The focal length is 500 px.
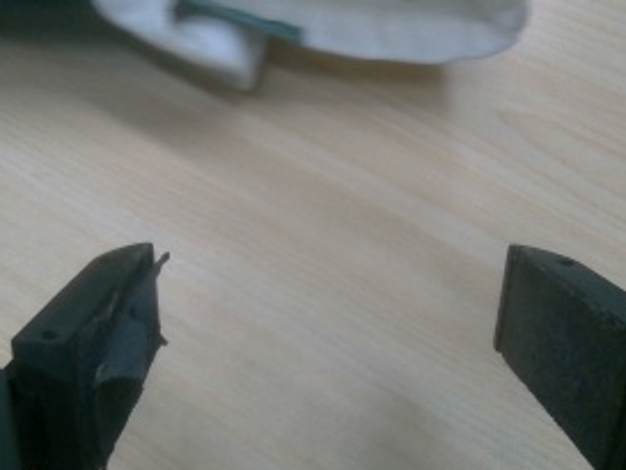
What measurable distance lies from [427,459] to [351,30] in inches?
5.84

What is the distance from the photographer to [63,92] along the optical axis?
0.171 m

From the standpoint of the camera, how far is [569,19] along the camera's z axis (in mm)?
231

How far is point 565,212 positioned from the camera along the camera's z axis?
17.2cm

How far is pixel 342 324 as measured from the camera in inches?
5.54

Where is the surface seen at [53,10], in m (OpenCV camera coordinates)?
(-0.104, -0.090, 0.193)

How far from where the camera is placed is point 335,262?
15.1 cm

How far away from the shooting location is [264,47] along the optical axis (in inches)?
7.49

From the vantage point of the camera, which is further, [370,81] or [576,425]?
[370,81]

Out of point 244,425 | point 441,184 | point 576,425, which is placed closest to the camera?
point 576,425

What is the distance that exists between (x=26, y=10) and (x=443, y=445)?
21.4 centimetres

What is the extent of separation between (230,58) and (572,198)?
0.419 feet

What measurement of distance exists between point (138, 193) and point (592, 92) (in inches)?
7.09

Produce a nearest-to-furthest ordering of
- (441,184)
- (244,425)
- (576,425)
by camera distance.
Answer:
(576,425), (244,425), (441,184)

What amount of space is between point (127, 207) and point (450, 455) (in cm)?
11.4

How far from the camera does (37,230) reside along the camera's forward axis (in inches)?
5.63

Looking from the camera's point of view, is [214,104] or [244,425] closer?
[244,425]

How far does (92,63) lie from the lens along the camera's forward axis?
181mm

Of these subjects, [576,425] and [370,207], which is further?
[370,207]

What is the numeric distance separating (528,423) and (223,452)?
0.261 ft

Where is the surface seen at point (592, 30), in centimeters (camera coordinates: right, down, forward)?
(12.3, -9.0, 22.8)

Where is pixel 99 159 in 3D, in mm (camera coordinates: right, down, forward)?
(-70, -25, 159)

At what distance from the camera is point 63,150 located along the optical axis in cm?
15.9
